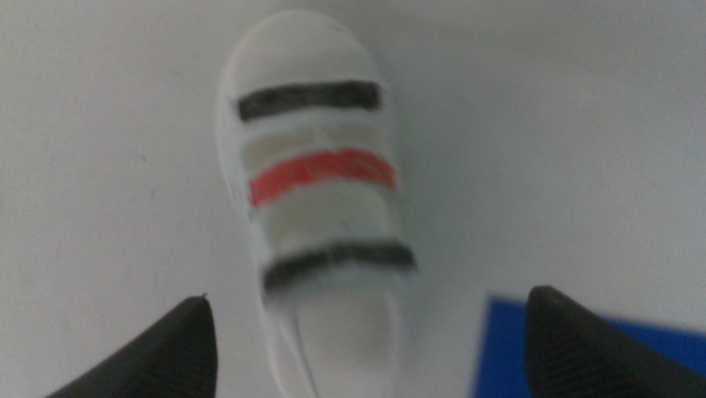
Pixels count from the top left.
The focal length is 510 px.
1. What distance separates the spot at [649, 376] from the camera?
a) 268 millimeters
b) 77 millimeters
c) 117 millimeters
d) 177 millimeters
b) 77 millimeters
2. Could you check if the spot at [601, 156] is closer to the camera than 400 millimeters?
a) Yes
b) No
a) Yes
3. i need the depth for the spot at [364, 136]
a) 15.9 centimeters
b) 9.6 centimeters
a) 15.9 centimeters
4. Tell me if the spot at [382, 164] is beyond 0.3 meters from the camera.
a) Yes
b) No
b) No
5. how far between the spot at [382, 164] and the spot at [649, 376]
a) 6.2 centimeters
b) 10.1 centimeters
b) 10.1 centimeters
